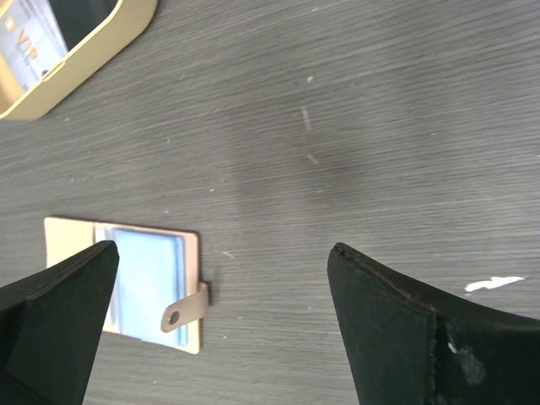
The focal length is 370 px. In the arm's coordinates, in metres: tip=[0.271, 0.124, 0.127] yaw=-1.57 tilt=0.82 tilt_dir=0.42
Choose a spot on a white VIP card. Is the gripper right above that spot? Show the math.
White VIP card: pixel (30, 50)
Going straight down, the gripper lands at: (289, 210)
Gap right in the picture ≈ -0.217 m
Gap up in the picture ≈ 0.127 m
Picture right, in the arm's axes = (cos(yaw), sin(yaw)) = (cos(-1.57), sin(-1.57)) = (0.001, -1.000)
Picture up, in the arm's axes = (-sin(yaw), cos(yaw)) = (1.000, 0.001)
Move = gap right × picture right + gap up × picture up = -0.217 × (0.001, -1.000) + 0.127 × (1.000, 0.001) = (0.127, 0.217) m
Goal = tip + move = (0.271, 0.124) + (0.127, 0.217) = (0.398, 0.341) m
Distance to move = √(0.127² + 0.217²) = 0.251 m
Lined up (within 0.02 m)? 0.251 ≥ 0.02, so no
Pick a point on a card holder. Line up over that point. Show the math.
Card holder: pixel (160, 295)
Going straight down, the gripper lands at: (289, 210)
Gap right in the picture ≈ -0.105 m
Gap up in the picture ≈ -0.076 m
Picture right, in the arm's axes = (cos(yaw), sin(yaw)) = (cos(-1.57), sin(-1.57)) = (0.001, -1.000)
Picture up, in the arm's axes = (-sin(yaw), cos(yaw)) = (1.000, 0.001)
Move = gap right × picture right + gap up × picture up = -0.105 × (0.001, -1.000) + (-0.076) × (1.000, 0.001) = (-0.076, 0.105) m
Goal = tip + move = (0.271, 0.124) + (-0.076, 0.105) = (0.195, 0.229) m
Distance to move = √((-0.076)² + 0.105²) = 0.130 m
Lined up already (within 0.02 m)? 0.130 ≥ 0.02, so no
